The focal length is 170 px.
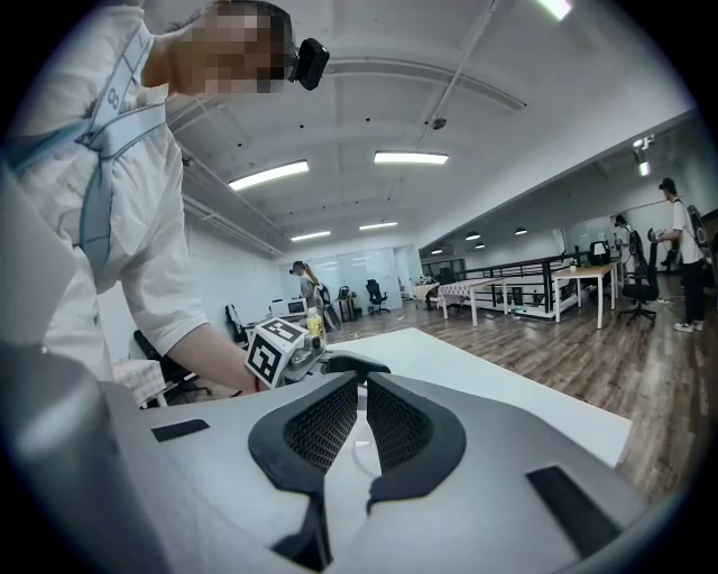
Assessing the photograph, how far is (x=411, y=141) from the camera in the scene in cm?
255.9

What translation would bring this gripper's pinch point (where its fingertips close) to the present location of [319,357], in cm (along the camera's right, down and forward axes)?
(-5.9, 6.0, 15.1)

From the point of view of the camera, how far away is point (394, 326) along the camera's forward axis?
3.636 m

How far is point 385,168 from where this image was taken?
3.326 meters

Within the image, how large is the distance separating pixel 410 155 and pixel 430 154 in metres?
0.351

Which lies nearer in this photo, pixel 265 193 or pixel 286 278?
pixel 265 193

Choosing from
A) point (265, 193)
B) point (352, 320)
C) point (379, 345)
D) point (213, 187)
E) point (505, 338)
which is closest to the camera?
point (379, 345)

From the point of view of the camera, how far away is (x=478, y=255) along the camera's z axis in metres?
5.083

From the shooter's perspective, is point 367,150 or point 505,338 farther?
point 367,150

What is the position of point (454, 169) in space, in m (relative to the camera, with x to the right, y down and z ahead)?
(2.287, -2.847, 3.314)

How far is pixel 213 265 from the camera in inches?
106.89

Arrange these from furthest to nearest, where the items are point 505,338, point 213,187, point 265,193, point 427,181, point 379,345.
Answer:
point 427,181 > point 265,193 > point 213,187 > point 505,338 > point 379,345

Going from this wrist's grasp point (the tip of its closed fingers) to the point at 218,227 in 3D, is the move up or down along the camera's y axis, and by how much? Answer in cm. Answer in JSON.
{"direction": "up", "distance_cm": 122.8}

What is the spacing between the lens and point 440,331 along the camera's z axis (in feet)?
9.200

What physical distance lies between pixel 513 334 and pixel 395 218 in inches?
190.58

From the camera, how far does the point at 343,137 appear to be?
233.5 centimetres

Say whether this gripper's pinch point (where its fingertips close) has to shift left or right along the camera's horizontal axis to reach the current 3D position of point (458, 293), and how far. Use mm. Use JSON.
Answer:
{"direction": "right", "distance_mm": 1812}

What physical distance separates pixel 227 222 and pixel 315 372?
364.6cm

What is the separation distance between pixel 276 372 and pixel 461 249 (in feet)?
20.483

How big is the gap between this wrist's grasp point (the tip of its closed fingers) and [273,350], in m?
0.147

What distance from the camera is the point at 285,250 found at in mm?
5342

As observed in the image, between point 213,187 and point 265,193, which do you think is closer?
point 213,187

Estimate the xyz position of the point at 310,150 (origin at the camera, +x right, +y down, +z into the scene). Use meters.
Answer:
(-0.900, -2.451, 2.496)

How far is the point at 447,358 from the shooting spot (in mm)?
506

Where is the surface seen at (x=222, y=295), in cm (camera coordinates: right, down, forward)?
(-275.7, 16.5, 285.1)

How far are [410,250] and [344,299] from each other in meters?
2.773

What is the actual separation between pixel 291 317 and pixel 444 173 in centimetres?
470.7
